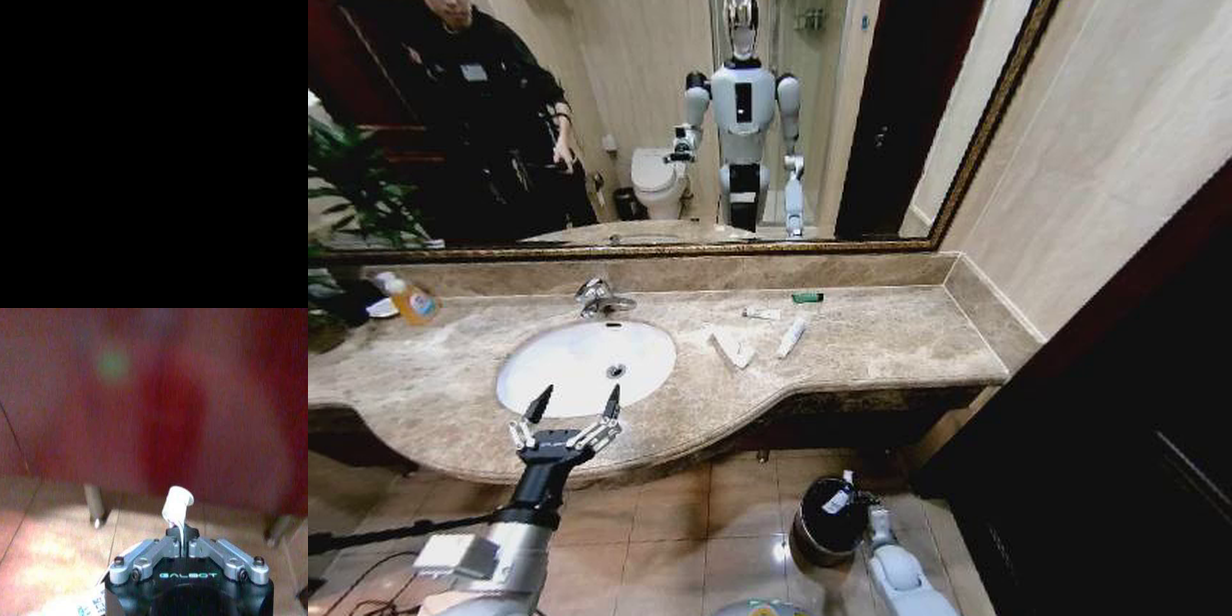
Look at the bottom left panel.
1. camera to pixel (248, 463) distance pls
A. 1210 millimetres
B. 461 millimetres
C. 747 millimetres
B
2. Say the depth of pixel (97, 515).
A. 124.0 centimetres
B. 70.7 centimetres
B
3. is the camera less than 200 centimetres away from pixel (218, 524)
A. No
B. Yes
B
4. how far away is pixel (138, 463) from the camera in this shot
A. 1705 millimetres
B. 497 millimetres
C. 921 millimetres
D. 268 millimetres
B
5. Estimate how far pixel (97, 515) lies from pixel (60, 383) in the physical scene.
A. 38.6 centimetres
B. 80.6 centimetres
A
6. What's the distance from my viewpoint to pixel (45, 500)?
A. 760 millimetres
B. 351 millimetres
A
